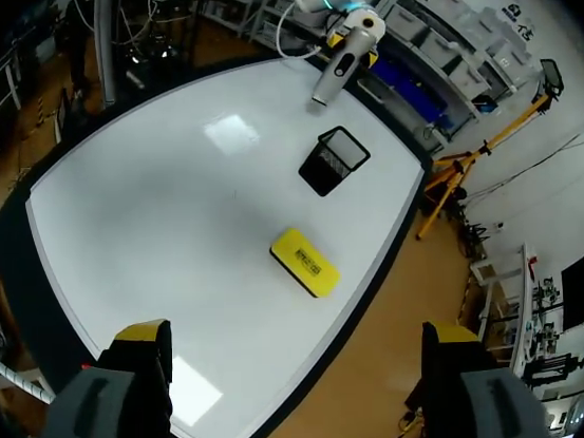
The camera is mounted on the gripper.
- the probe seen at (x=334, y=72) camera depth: 35.5 centimetres
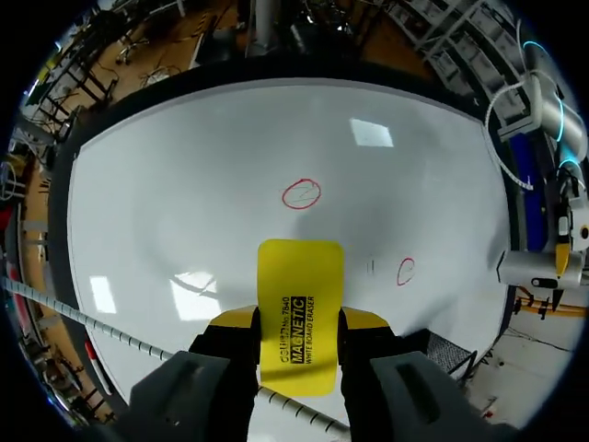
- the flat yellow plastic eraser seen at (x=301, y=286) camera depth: 9.5 centimetres
